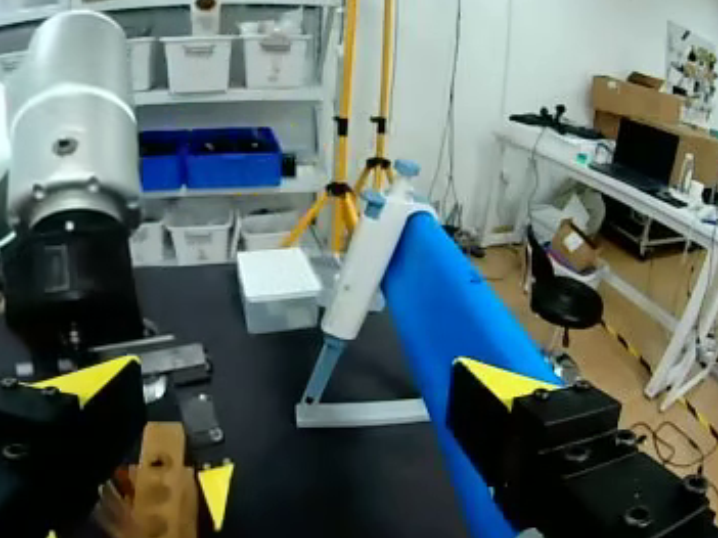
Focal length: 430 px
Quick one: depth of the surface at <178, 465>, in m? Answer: 0.289 m
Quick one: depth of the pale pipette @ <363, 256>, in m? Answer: 0.305 m
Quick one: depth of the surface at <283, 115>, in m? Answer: 2.234 m
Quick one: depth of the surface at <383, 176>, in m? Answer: 2.141 m
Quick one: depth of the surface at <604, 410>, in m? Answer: 0.074 m
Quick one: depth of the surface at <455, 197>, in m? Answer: 2.777 m
